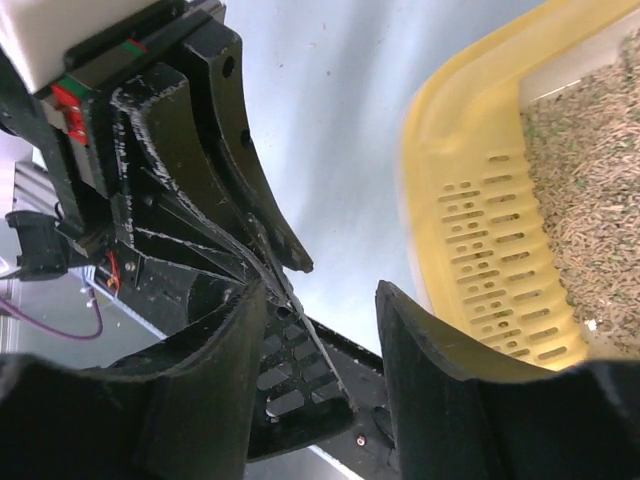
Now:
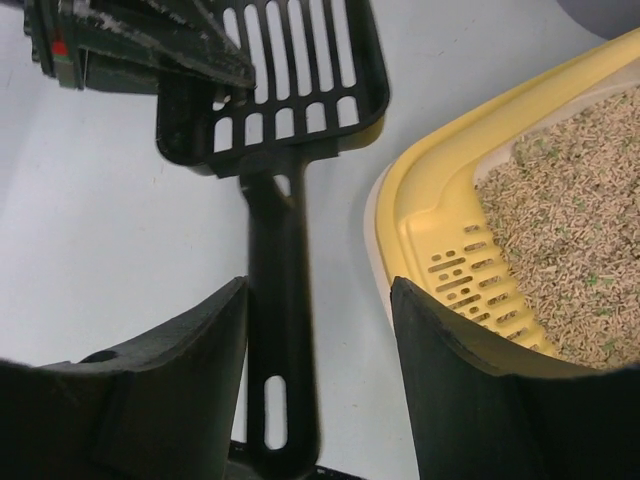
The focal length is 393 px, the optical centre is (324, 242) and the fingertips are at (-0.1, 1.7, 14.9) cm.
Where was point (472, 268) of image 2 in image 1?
[486, 202]
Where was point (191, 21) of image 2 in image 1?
out of view
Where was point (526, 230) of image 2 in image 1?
[601, 158]
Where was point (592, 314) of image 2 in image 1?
out of view
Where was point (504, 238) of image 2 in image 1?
[573, 164]
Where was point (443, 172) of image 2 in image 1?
[468, 94]
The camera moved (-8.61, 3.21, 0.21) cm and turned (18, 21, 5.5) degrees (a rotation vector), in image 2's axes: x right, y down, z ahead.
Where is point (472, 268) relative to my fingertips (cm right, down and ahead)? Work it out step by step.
Match in image 1: (486, 202)
Lens distortion: small
Without the rotation = (486, 202) rotated by (-18, -21, -5.5) degrees = (335, 319)
Shift in x = 335 − 472 = -137 px
Pixels from centre = 335 − 324 = 11 px
Depth = (focal length × move right − pixels from centre × move ahead) ÷ shift = (393 × (-8.61) − 11 × 0.21) ÷ (-137) = (-3383.73 − 2.31) ÷ (-137) = -3386.04 ÷ (-137) = 24.7 cm
Right of the camera = (x − centre x) × depth ÷ focal length = (472 − 324) × 24.7 ÷ 393 = 9.3 cm
Down from the camera = (y − centre y) × depth ÷ focal length = (268 − 242) × 24.7 ÷ 393 = 1.6 cm
From the fingertips = (right, down, depth) − fingertips = (9.3, 1.6, 24.7) − (-0.1, 1.7, 14.9) = (9.4, -0.1, 9.8) cm
If I closed now, would that point be between the fingertips? no
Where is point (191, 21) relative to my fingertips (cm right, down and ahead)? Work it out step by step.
Match in image 1: out of view, so can't triangulate
Depth by eye ≈ 18.8 cm
Right of the camera ≈ -6.5 cm
Down from the camera ≈ -10.7 cm
From the fingertips = (right, down, depth) − fingertips = (-6.5, -10.7, 18.8) − (-0.1, 1.7, 14.9) = (-6.4, -12.4, 3.9) cm
If I closed now, would that point be between the fingertips? no
